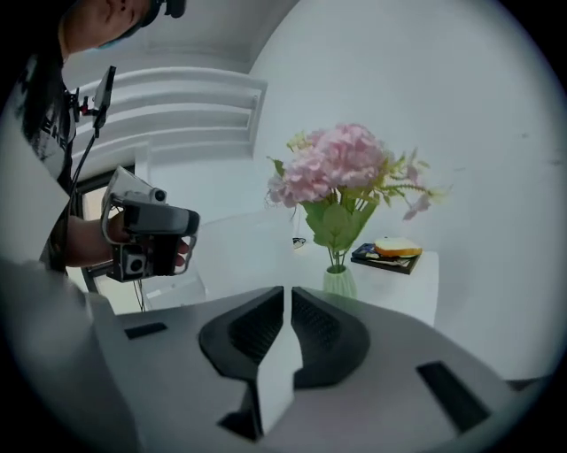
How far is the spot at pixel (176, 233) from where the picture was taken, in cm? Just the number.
10.8
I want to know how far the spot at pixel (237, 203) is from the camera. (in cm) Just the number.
115.3
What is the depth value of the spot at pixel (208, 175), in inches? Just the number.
40.1
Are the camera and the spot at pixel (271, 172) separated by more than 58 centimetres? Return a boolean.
True
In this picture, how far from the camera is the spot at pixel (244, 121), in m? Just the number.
1.158
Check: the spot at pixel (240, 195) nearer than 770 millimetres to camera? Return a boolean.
False
